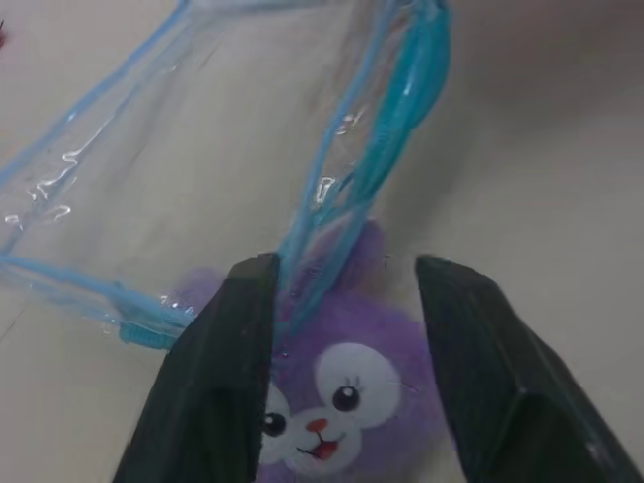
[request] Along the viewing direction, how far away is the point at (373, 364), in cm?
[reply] 11.3cm
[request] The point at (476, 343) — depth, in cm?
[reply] 6.6cm
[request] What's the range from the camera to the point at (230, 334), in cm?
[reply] 6.6cm
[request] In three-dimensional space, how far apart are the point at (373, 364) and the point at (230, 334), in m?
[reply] 0.060m
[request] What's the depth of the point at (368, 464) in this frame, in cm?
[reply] 11.2cm
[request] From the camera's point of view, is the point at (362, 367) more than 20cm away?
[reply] no
